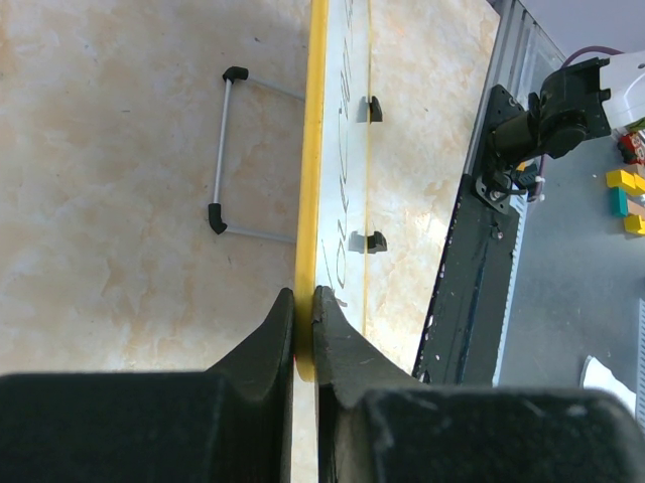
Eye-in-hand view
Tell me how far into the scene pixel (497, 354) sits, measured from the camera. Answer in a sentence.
In camera coordinates, pixel (497, 354) has a depth of 53.5 cm.

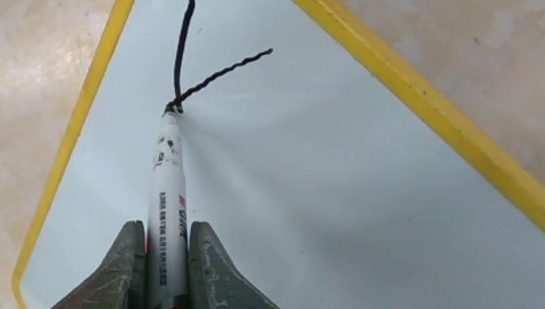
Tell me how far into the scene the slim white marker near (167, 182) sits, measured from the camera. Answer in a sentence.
In camera coordinates, the slim white marker near (167, 182) has a depth of 14.9 cm.

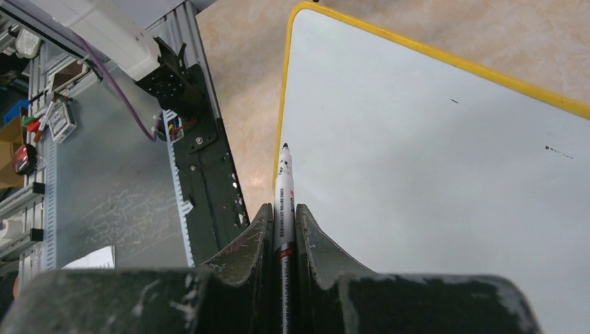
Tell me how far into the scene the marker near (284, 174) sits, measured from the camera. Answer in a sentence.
In camera coordinates, the marker near (284, 174) has a depth of 15.9 cm.

